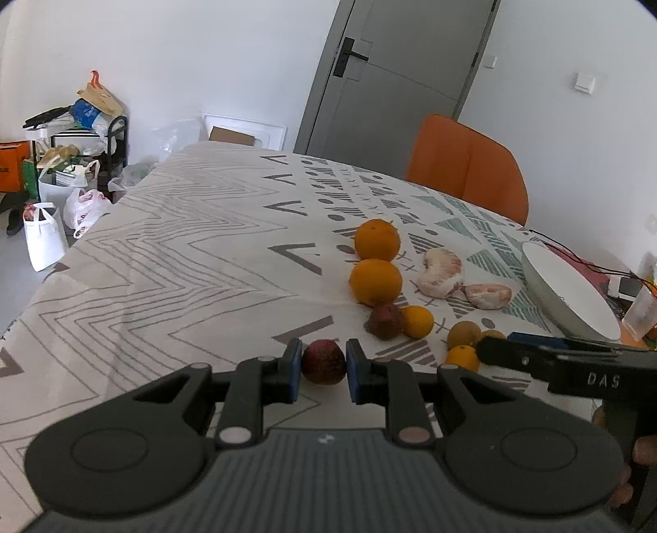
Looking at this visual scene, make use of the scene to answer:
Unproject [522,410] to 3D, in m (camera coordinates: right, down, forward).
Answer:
(0.050, 0.035, 0.060)

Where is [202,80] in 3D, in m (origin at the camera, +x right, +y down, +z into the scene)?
(-0.660, -1.032, 1.296)

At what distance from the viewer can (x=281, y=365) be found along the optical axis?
103mm

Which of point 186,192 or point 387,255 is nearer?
point 387,255

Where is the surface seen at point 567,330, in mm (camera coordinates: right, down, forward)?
(297, 70, 285)

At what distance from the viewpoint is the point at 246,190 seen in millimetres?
330

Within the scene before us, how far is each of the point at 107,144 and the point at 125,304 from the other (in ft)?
5.26

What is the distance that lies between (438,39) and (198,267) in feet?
6.13

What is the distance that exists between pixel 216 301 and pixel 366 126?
1678 mm

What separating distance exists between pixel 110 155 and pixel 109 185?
7.01 inches

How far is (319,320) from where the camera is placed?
20.5cm

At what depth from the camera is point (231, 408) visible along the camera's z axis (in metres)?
0.07

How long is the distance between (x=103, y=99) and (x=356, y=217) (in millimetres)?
1706

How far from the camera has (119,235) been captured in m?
0.21

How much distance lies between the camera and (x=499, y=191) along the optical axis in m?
0.84

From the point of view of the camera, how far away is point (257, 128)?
1.51 metres

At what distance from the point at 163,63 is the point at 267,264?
1.69 meters

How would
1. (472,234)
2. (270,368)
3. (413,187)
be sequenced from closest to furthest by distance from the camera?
1. (270,368)
2. (472,234)
3. (413,187)

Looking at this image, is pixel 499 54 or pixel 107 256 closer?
pixel 107 256

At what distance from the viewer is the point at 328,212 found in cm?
33.1

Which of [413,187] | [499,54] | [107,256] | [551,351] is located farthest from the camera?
[499,54]

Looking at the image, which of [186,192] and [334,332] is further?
[186,192]

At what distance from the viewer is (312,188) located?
382mm
